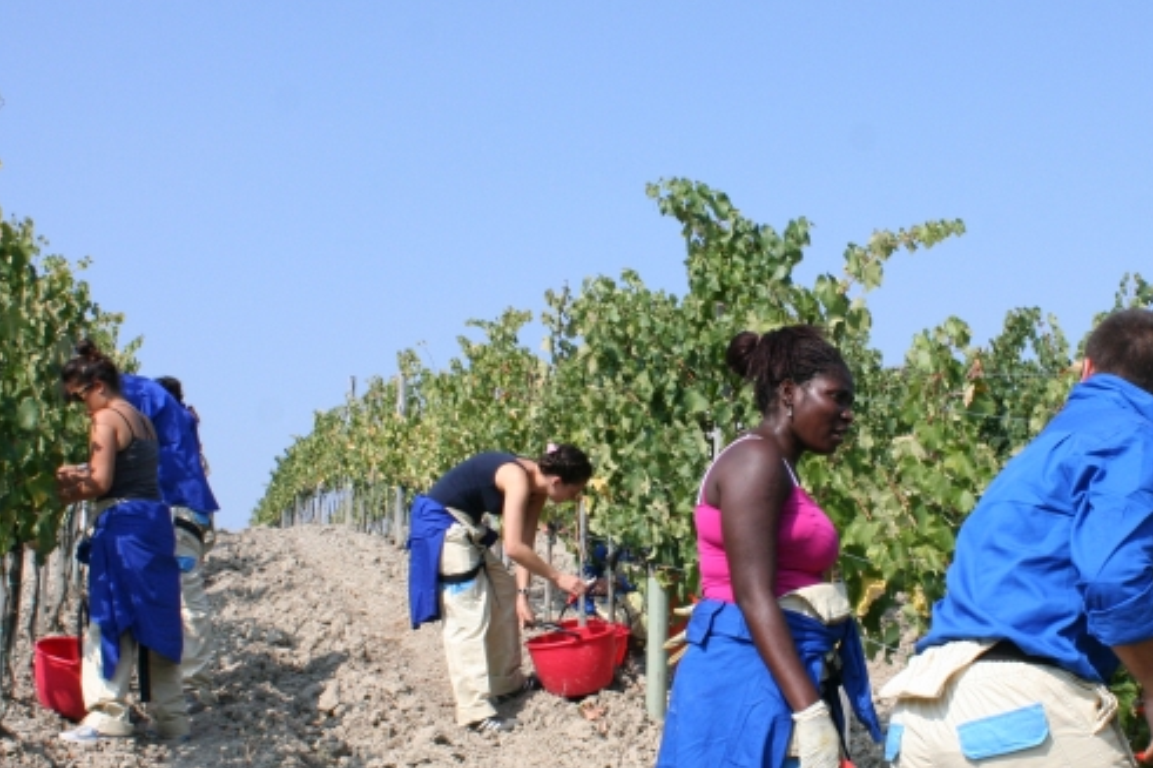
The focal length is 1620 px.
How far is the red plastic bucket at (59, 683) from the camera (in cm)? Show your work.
Endpoints: (62, 634), (67, 720)
Real span ~ 37.4 cm
Span in pixels = sqrt((67 - 62)**2 + (720 - 634)**2) = 86 px
Distance from the camera = focal length * real span / span in pixels = 1620 * 37.4 / 86 = 704.5 cm
